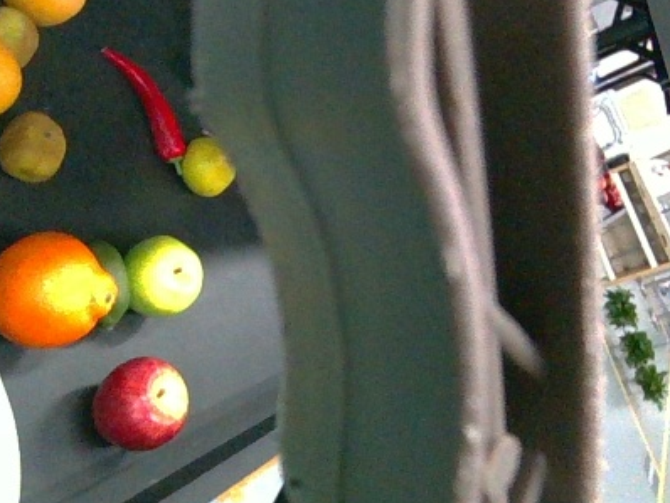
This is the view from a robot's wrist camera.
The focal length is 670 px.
**Which is further off, point (x=54, y=150) or point (x=51, y=325)?**
point (x=54, y=150)

**When you look at this picture and think about how far things are from the camera, which would you say is nearer, point (x=32, y=46) or point (x=78, y=268)?**
point (x=78, y=268)

**What's the distance to point (x=53, y=305) from the camera position? Report lengths in cm. Just the number.**
51.8

**At what distance from the camera does point (x=12, y=271) appear? Report lengths in cm. Just the number.**
51.5

**Range to point (x=174, y=431)? Report lengths in cm. Just the number.**
59.7

**Using depth, how far is point (x=53, y=305) from point (x=54, y=150)? Report lengths in cm. Just the number.**
16.4

